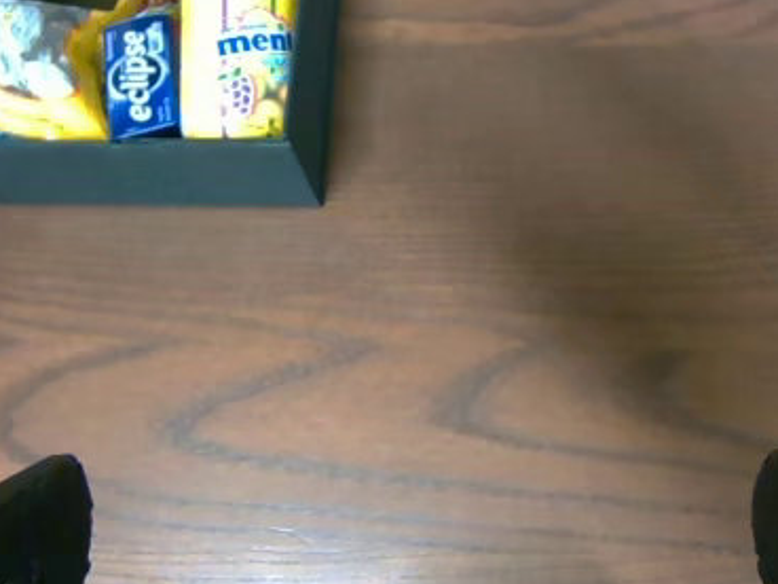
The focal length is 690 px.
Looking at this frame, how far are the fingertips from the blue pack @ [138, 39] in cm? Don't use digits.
Thirty-three centimetres.

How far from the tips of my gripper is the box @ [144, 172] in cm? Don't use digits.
Twenty-nine centimetres.

